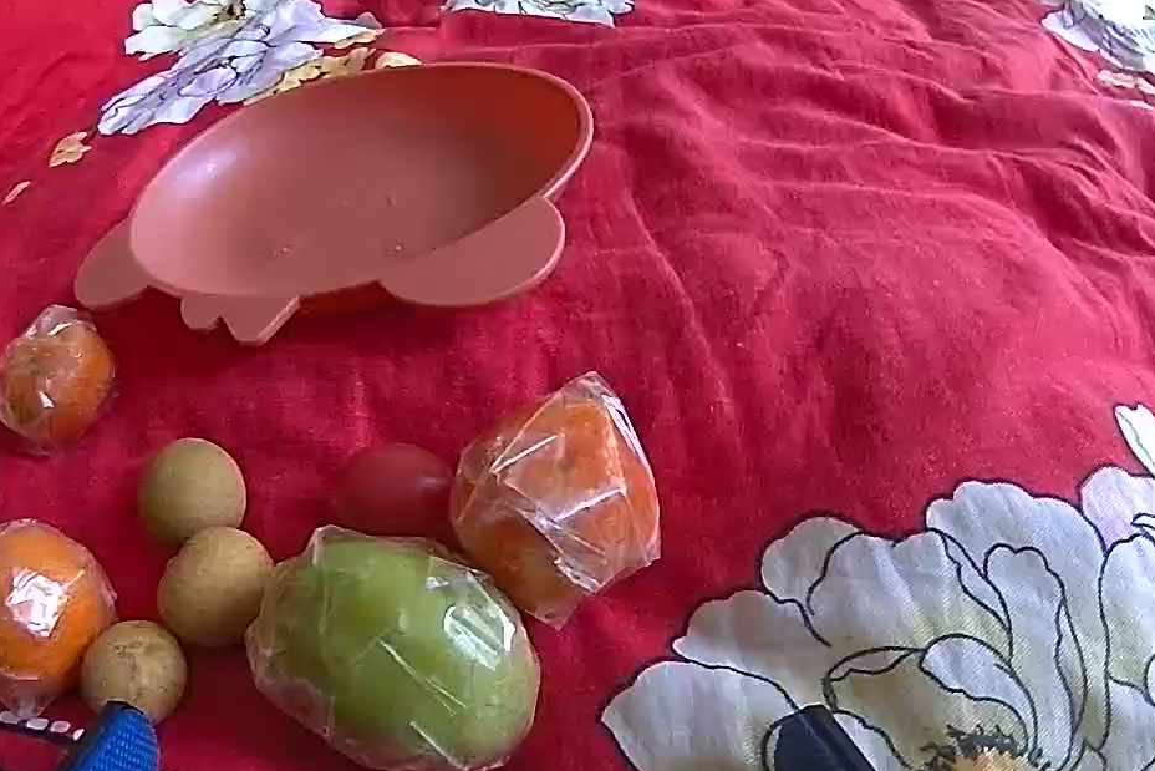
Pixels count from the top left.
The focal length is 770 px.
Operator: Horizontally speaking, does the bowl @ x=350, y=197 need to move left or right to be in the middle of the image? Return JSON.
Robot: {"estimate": "right"}
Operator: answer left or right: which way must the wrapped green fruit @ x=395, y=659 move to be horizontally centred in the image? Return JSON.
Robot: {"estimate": "right"}
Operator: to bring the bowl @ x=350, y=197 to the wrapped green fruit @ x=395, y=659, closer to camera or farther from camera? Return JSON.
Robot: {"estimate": "closer"}
